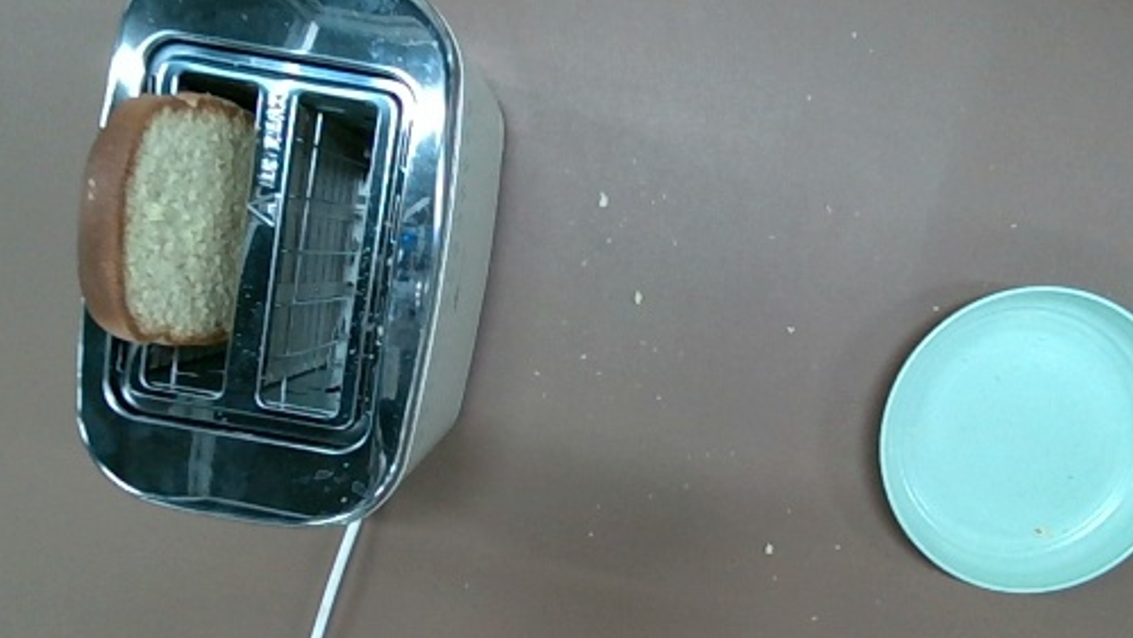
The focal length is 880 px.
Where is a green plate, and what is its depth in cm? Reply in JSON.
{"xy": [1036, 439], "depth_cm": 57.2}
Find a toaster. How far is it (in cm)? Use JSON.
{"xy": [291, 239], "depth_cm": 39.5}
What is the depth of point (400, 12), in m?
0.370
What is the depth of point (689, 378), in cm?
57.4
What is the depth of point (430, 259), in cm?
38.4
